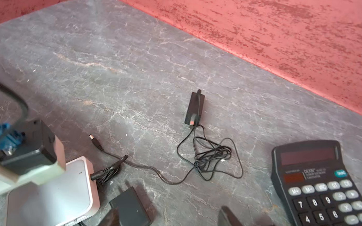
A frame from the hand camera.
- The table at pixel (x=136, y=61) is how far from the camera?
- Approximately 42.6 centimeters.
- distance from pixel (x=325, y=210) to pixel (x=359, y=20)?
- Approximately 32.4 centimeters.
- Tell me how far into the scene pixel (x=325, y=210) sits, measured from the camera.
- Approximately 25.7 centimeters.
- Work out how far pixel (x=65, y=56) is from the table at pixel (x=136, y=61).
- Approximately 16.6 centimeters.
- What is the range offset of pixel (x=359, y=20) behind the plug at pixel (x=98, y=176)?
- Approximately 12.0 centimeters.
- Estimate the camera's range to pixel (x=288, y=37).
- Approximately 42.5 centimeters.
- How far from the plug at pixel (x=98, y=176) is pixel (x=66, y=190)?
- Approximately 4.0 centimeters.
